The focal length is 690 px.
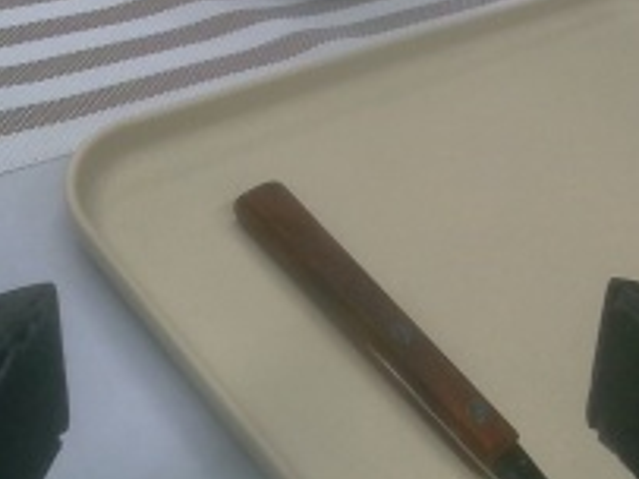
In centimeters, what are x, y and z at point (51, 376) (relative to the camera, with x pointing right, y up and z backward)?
(-3.6, -1.9, -8.9)

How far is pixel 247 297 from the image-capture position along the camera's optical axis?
186 mm

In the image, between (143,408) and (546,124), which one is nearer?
(143,408)

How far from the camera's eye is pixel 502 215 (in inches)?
9.53

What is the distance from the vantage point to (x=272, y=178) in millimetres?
222

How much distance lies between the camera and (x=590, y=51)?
0.351 metres

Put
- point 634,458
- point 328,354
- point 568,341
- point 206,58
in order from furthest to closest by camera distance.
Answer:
1. point 206,58
2. point 568,341
3. point 328,354
4. point 634,458

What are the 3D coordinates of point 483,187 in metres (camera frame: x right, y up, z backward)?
(0.057, 0.018, -0.250)

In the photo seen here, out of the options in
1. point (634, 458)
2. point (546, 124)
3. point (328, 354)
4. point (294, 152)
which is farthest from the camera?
point (546, 124)

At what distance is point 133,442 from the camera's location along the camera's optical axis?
0.150 m

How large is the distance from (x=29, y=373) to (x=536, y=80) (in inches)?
11.12

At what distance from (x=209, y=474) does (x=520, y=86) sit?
22.7 centimetres

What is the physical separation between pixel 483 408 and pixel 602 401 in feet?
0.253

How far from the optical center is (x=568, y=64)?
336mm

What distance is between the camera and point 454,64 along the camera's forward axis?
30.6cm

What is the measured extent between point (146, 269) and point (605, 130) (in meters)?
0.213

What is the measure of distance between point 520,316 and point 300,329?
0.233ft

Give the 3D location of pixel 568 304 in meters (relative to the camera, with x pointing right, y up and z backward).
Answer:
(0.077, -0.021, -0.221)

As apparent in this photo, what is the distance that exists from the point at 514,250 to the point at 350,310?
0.076 metres

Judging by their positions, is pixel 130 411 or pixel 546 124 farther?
pixel 546 124

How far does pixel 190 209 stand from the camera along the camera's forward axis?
0.665 ft

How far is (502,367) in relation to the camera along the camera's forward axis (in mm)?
195

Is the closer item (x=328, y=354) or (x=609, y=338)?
(x=609, y=338)
